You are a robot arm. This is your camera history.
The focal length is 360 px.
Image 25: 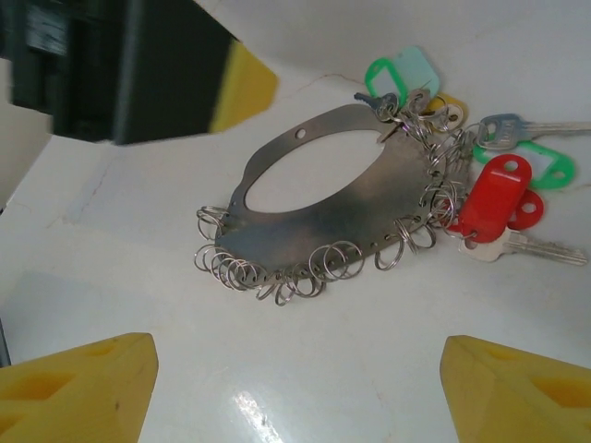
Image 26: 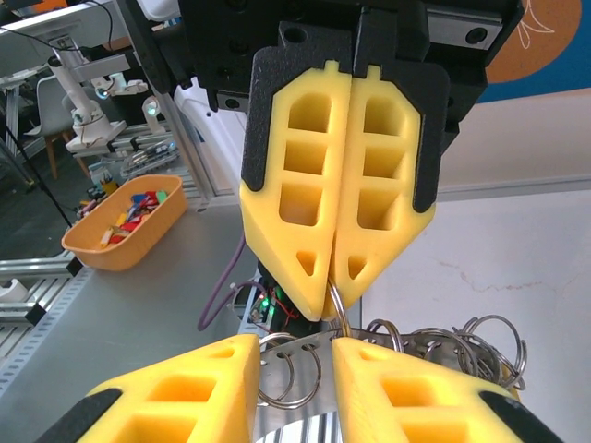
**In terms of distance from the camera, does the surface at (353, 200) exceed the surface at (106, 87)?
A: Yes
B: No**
B

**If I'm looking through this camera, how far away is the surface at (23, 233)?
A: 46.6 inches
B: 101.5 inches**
B

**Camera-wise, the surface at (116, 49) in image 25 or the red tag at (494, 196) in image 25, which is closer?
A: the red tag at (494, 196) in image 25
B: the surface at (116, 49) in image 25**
B

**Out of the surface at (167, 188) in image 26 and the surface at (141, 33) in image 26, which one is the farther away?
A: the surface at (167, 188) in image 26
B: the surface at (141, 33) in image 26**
A

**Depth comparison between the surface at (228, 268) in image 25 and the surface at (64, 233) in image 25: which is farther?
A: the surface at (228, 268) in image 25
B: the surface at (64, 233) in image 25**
B

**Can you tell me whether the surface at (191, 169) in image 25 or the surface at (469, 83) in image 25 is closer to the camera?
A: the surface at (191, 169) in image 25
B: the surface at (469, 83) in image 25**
B

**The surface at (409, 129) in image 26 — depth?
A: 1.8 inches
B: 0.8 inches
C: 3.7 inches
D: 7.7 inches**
C

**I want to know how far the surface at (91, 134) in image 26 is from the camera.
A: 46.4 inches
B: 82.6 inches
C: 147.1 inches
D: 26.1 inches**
A

